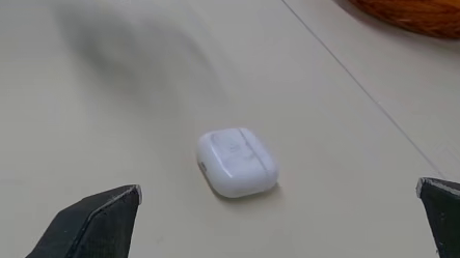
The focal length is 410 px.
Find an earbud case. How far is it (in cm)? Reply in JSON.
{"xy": [239, 163], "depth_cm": 24.4}
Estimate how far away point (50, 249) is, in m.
0.068
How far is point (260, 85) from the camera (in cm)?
34.6
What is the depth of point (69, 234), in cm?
7.1
